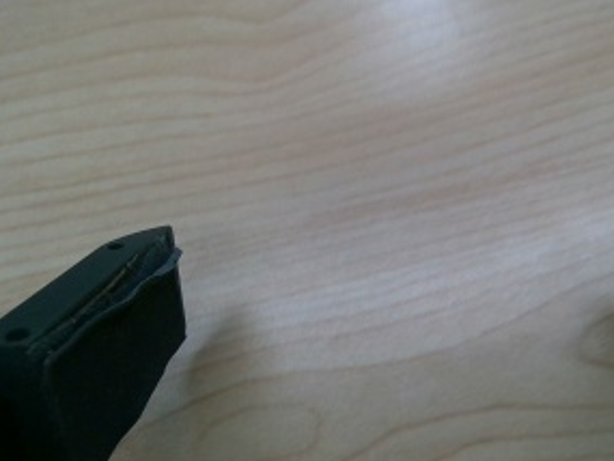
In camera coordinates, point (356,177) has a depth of 12.2 cm.
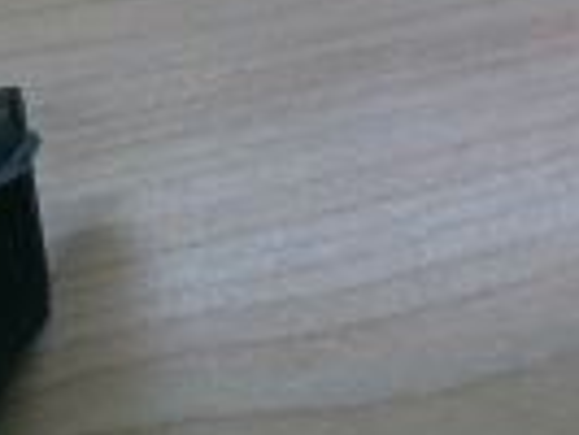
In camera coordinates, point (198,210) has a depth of 10.8 cm.
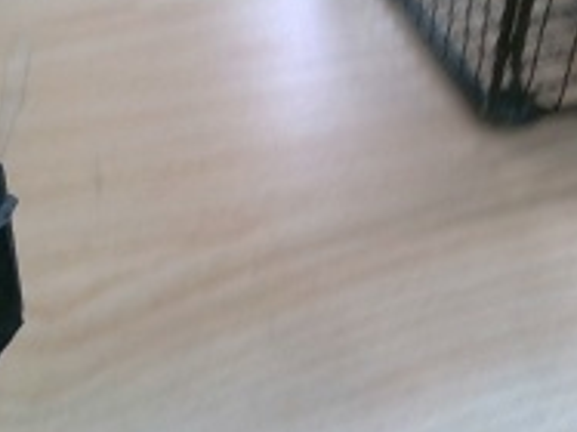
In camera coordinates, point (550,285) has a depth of 18.6 cm.
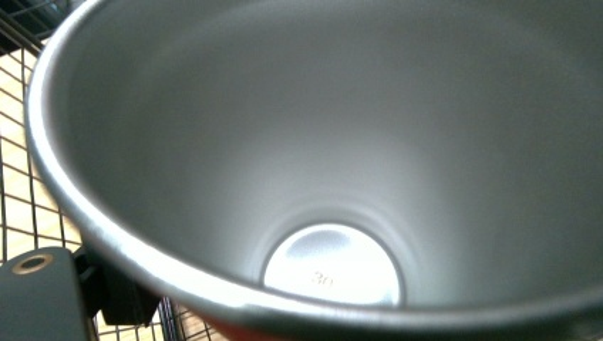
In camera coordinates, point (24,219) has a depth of 21.5 cm.
